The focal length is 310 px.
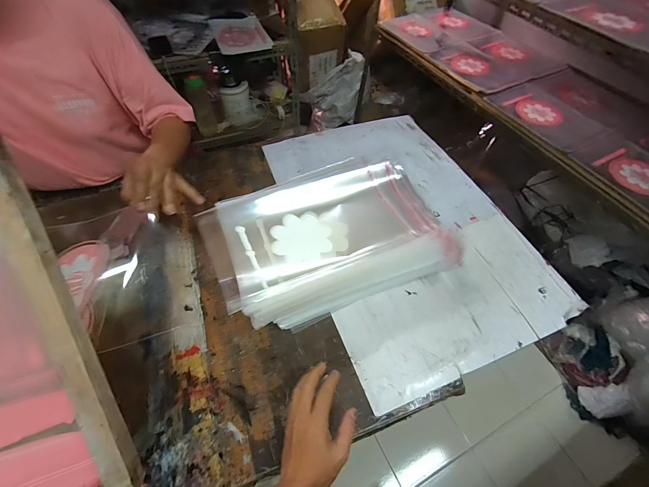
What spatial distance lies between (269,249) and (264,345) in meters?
0.175

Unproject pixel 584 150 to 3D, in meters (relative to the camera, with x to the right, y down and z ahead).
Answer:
(0.995, -0.356, 1.187)

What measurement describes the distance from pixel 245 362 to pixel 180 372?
0.109m

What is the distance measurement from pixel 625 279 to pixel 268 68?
7.160 ft

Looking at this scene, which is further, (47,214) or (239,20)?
(239,20)

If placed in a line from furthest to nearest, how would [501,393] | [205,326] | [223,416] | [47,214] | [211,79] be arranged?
1. [211,79]
2. [501,393]
3. [47,214]
4. [205,326]
5. [223,416]

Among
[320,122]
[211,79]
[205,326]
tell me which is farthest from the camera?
[320,122]

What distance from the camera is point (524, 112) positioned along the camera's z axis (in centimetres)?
117.4

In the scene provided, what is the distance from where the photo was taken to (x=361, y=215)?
64.0cm

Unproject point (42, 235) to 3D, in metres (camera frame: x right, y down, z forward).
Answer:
(-0.323, -0.009, 0.356)

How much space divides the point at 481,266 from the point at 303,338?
39.1 cm

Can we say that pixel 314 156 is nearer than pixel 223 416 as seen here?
No

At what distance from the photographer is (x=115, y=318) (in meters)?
0.566

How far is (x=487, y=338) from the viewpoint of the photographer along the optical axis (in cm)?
55.4

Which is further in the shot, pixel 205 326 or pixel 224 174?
pixel 224 174

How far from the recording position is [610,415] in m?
1.188

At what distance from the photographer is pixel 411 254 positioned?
1.923 ft

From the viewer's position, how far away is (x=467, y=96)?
50.47 inches

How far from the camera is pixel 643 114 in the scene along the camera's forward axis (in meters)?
1.143

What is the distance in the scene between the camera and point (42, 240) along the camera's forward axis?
35.3 centimetres

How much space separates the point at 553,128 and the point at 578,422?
1.145 meters

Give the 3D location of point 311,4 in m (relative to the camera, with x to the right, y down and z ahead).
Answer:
(-0.067, -1.195, 1.553)

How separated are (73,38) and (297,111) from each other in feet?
3.805
